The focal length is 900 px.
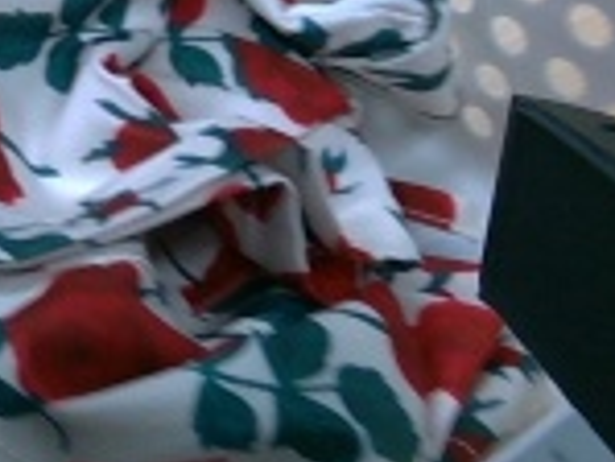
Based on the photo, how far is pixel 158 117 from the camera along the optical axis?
160mm

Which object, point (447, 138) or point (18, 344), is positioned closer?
point (18, 344)

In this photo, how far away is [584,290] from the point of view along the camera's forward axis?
92 mm

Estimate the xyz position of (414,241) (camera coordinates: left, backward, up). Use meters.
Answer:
(-0.021, -0.201, -0.002)

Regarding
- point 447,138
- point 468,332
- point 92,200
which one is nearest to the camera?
point 92,200

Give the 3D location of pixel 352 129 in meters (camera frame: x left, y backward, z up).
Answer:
(-0.009, -0.207, 0.023)

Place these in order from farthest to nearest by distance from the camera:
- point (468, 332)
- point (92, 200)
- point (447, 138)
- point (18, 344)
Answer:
point (447, 138)
point (468, 332)
point (92, 200)
point (18, 344)

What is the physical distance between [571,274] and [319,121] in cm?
10.4

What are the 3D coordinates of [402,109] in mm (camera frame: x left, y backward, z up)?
(-22, -223, 29)

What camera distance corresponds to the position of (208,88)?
0.183 metres

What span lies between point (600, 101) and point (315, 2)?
58mm

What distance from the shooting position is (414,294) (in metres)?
0.186

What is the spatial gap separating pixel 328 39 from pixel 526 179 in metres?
0.090

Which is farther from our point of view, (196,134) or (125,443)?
(196,134)

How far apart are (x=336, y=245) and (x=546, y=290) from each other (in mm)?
76

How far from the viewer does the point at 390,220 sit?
18.4 centimetres

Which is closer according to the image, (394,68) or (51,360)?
(51,360)

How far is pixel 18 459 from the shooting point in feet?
0.410

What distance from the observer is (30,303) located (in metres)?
0.124

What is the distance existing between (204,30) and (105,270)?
0.071 metres

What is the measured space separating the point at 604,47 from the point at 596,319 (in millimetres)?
96

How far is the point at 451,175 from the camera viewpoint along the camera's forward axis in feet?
0.738

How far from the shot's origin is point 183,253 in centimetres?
16.3
